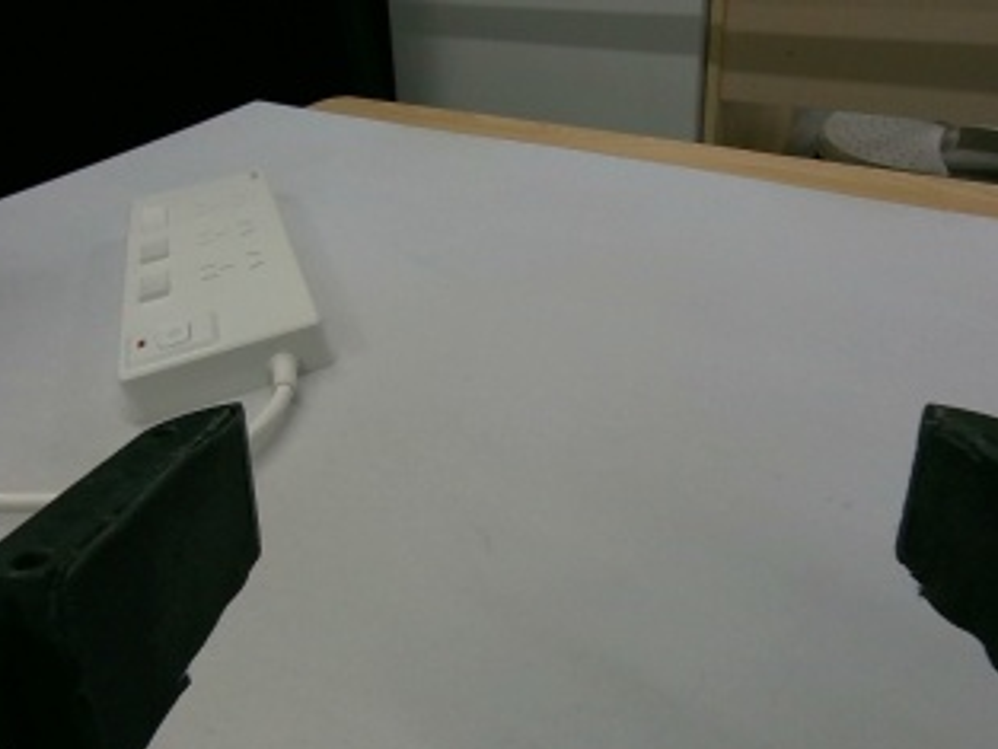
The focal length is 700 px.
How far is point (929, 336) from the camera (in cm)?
29.0
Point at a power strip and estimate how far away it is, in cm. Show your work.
Position in the image: (218, 310)
Opposite edges: (121, 316), (299, 265)
Size in the image = √((299 - 121)² + (316 - 265)²) = 185 px
Actual size ≈ 8.4 cm
Distance = focal length × actual size / size in the image = 700 × 8.4 / 185 = 31.8 cm
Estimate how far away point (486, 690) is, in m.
0.188
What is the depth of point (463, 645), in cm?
19.9
